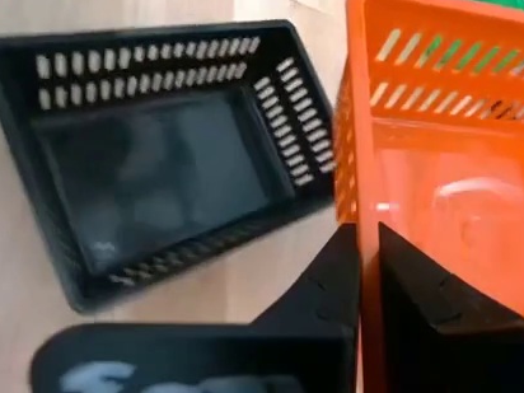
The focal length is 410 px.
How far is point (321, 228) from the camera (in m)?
0.271
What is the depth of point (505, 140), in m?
0.179
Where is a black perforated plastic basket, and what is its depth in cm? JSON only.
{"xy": [159, 157], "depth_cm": 22.5}
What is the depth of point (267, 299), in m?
0.236
